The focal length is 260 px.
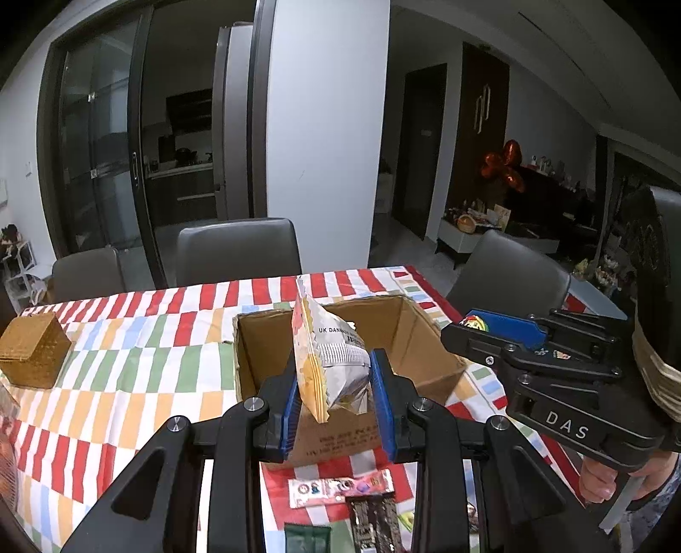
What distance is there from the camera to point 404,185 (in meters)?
3.214

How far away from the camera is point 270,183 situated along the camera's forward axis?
1228mm

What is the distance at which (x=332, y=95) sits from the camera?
1.037 m

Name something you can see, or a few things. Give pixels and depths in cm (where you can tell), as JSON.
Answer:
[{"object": "open cardboard box", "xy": [430, 340], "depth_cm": 31.6}, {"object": "brown wicker box", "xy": [34, 353]}]

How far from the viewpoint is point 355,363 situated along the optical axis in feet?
0.334

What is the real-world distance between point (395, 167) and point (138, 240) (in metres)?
3.223

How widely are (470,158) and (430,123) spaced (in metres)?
0.679

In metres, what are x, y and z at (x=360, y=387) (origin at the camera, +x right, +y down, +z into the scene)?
(0.010, 0.042, 0.105)

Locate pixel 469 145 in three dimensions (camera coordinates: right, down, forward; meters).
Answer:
(1.282, -1.402, 2.026)

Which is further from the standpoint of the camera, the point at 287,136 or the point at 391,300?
the point at 287,136

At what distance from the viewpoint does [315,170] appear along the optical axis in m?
1.249

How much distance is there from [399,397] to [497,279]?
2.746ft

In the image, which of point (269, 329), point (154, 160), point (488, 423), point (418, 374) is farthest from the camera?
point (154, 160)

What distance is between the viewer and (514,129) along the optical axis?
197.0cm

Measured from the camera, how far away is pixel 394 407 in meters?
0.080

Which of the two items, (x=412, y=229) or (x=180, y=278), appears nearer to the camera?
(x=180, y=278)

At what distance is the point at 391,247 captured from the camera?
269.7 cm

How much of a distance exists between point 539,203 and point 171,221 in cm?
467.9
